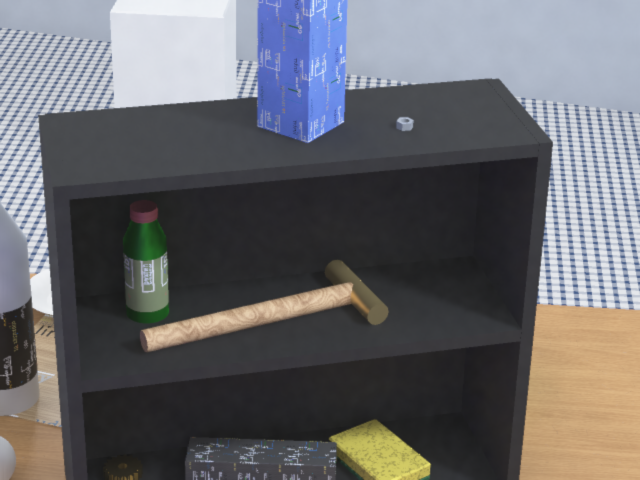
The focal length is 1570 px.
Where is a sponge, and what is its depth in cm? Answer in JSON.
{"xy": [378, 454], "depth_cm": 191.4}
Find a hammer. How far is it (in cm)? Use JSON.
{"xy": [272, 311], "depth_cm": 176.4}
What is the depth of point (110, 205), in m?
1.775
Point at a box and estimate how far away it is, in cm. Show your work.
Location: (259, 459)
Opposite edges: (186, 458), (335, 458)
Apparent span = 335 - 186 = 149 px
Actual span ~ 17.8 cm
Depth = focal length * actual span / apparent span = 1570 * 17.8 / 149 = 187.6 cm
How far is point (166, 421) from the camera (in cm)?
193.5
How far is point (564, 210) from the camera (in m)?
4.201
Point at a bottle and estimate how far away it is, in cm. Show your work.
Location: (145, 265)
Opposite edges: (143, 200), (147, 322)
Apparent span = sqrt((147 - 143)**2 + (322 - 200)**2) = 122 px
Actual span ~ 14.2 cm
Depth = focal length * actual span / apparent span = 1570 * 14.2 / 122 = 182.7 cm
